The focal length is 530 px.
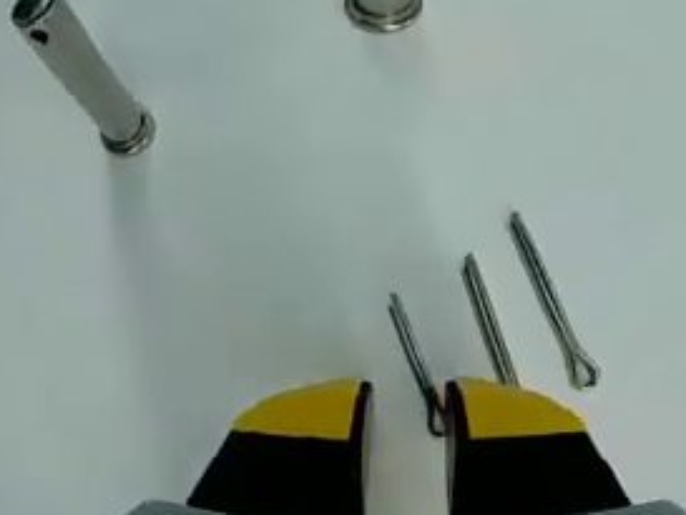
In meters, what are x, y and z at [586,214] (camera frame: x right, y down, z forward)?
(0.070, -0.010, 0.142)

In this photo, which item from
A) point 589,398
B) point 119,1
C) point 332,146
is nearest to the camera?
point 589,398

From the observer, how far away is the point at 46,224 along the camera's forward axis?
0.15 m

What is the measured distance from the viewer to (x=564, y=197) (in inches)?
5.66

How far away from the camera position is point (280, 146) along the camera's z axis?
15.3 centimetres

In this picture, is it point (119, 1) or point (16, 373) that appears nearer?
point (16, 373)

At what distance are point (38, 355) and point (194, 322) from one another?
5.2 centimetres

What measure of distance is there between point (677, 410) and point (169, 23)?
0.676 ft

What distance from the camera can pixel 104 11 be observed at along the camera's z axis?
6.84 inches

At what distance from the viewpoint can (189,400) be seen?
5.30 inches

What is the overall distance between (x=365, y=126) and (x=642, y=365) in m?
0.11

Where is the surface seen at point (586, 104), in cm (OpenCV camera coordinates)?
(7.8, -4.7, 15.2)

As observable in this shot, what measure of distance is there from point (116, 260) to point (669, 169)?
0.560ft

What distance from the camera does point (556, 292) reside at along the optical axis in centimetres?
13.6

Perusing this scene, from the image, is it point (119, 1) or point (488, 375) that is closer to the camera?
point (488, 375)

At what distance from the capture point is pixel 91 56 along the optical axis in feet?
0.38

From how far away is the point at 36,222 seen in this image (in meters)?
0.15

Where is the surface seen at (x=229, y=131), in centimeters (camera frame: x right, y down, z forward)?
(-3.5, -3.7, 15.6)

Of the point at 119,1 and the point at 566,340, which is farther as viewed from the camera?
the point at 119,1

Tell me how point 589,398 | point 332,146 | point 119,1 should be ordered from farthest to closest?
point 119,1
point 332,146
point 589,398

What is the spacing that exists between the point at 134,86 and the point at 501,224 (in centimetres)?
12.5

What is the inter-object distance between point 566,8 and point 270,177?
0.12 m

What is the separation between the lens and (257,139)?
6.08 inches
